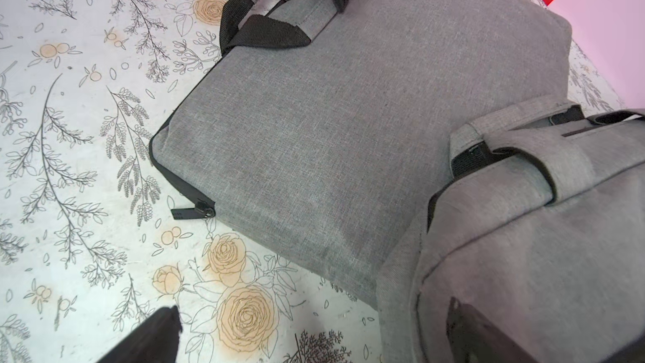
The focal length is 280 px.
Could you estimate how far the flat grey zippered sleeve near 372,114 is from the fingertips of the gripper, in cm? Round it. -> 16 cm.
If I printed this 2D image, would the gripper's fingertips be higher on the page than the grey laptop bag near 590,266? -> No.
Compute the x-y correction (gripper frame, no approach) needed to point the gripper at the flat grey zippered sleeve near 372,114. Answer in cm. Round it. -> Right: 5 cm, then up: 2 cm.
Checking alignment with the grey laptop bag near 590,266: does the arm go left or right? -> Right.
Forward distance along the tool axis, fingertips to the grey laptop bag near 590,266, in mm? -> 38 mm.
